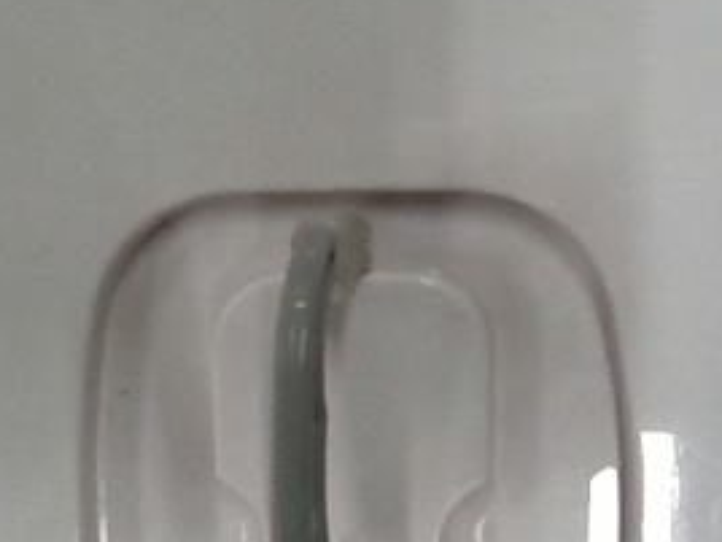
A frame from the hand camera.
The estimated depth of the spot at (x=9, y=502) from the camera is 19.1 cm.
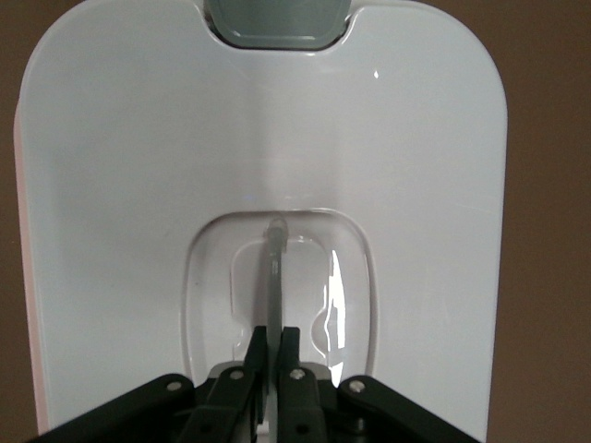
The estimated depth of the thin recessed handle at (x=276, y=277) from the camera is 17.1 cm.
